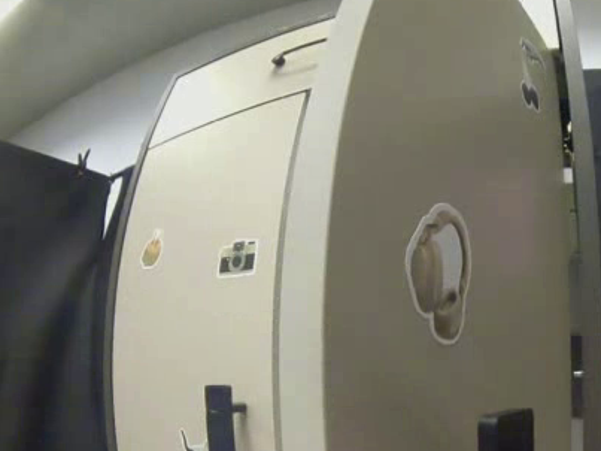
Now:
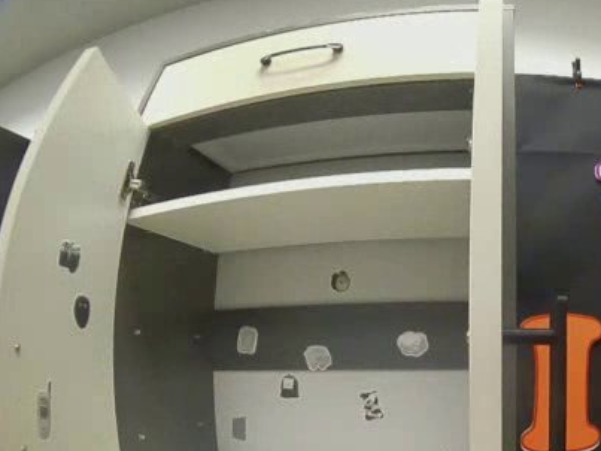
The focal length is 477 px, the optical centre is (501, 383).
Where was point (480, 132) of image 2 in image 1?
moved
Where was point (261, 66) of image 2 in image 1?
[274, 67]
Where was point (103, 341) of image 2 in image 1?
moved
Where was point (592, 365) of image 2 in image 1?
out of view
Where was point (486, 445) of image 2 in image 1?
moved
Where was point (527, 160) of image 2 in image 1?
out of view
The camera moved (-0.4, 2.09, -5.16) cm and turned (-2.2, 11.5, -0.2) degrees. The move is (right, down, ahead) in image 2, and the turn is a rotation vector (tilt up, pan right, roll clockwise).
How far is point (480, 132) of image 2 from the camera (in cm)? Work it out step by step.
Same point in image 1: it moved, so can't triangulate
Depth ≈ 8.8 cm
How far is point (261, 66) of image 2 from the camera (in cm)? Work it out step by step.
Same point in image 1: (274, 67)
Lens distortion: too large to triangulate
Depth ≈ 17.7 cm
